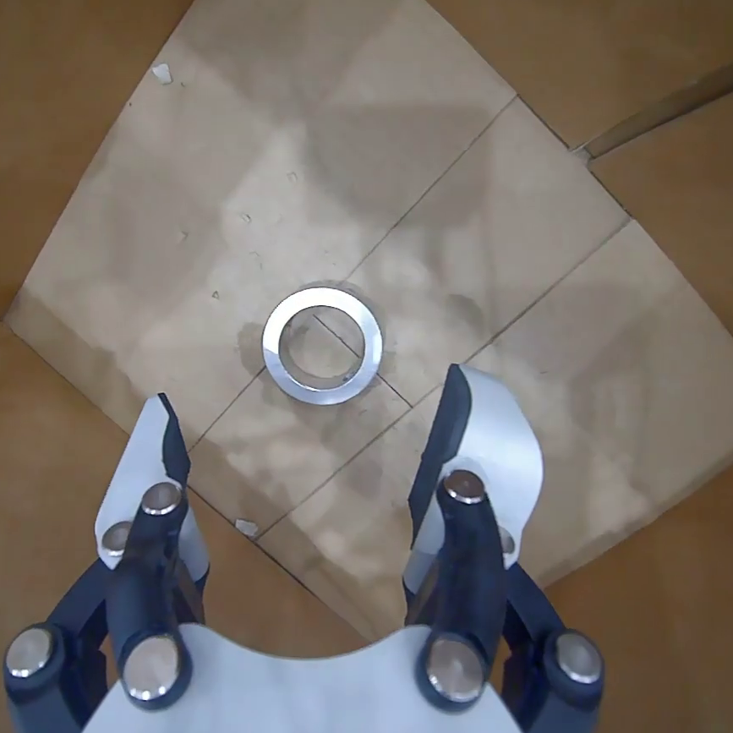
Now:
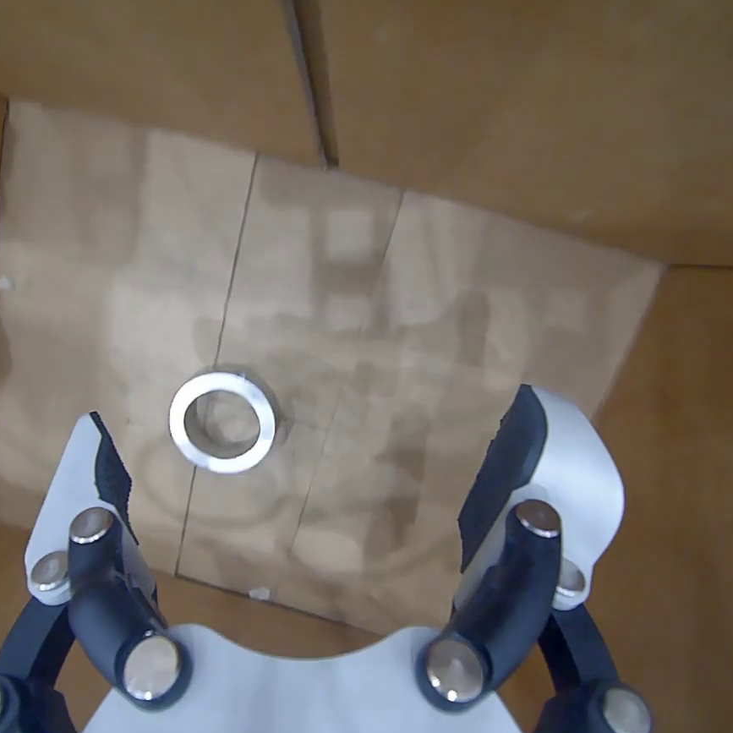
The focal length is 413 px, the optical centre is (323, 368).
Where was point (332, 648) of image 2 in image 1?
hidden
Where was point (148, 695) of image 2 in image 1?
on the gripper
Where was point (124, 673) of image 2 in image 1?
on the gripper
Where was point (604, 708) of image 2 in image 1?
on the gripper
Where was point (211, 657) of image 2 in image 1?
on the gripper
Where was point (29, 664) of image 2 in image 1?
on the gripper
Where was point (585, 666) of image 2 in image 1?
on the gripper
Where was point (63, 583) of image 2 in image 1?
on the gripper
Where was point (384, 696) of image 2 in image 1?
on the gripper
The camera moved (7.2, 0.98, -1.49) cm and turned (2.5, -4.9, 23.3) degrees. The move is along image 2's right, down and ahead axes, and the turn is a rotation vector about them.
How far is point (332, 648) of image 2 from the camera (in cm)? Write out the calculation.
In image 1: hidden, so can't triangulate
Estimated depth ≈ 21.8 cm
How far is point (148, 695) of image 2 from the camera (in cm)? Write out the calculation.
In image 1: it moves with the camera, so can't triangulate
Estimated depth ≈ 5.3 cm
